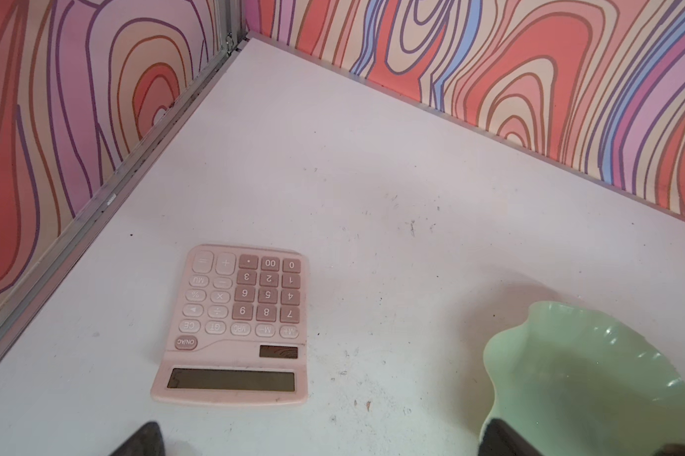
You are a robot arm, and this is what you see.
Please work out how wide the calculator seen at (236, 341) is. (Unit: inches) About 4.7 inches.
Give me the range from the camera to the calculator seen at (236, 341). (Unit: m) Its depth is about 0.289 metres.
